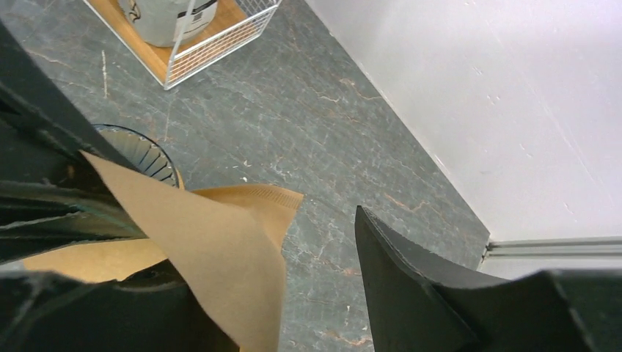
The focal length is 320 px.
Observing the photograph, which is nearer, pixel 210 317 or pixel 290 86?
pixel 210 317

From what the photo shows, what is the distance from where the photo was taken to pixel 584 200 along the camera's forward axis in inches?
22.37

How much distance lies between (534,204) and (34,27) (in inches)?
34.08

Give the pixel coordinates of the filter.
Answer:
(221,243)

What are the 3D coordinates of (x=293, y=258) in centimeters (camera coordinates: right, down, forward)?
(-2.6, 12.6, 48.8)

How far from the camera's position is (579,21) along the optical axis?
415mm

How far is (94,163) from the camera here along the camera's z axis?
0.079 meters

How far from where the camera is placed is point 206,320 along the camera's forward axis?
0.076 metres

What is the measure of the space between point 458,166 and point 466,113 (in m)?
0.136

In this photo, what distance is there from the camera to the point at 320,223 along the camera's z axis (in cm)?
52.5

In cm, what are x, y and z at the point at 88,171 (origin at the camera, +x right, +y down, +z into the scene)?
(-5.6, -0.1, 8.0)

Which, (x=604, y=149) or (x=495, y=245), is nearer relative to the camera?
(x=604, y=149)

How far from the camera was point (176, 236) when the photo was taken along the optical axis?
88 mm

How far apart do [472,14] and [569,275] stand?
560mm

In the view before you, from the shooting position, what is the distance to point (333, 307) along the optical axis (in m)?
0.503

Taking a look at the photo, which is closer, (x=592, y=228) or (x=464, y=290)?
(x=464, y=290)

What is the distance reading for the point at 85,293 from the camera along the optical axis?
0.040m

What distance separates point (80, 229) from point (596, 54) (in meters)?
0.595
